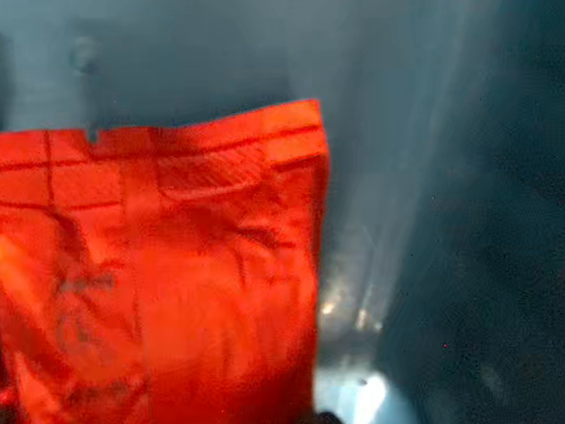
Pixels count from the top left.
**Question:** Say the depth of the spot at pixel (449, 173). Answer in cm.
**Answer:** 10.5 cm.

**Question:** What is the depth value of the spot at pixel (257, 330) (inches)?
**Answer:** 3.5 in.

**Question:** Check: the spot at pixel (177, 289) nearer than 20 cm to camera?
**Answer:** Yes.

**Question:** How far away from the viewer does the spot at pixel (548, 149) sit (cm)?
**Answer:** 9.2 cm.

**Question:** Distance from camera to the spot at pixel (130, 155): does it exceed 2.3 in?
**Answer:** Yes.

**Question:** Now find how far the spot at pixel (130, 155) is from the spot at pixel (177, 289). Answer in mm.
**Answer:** 21 mm.

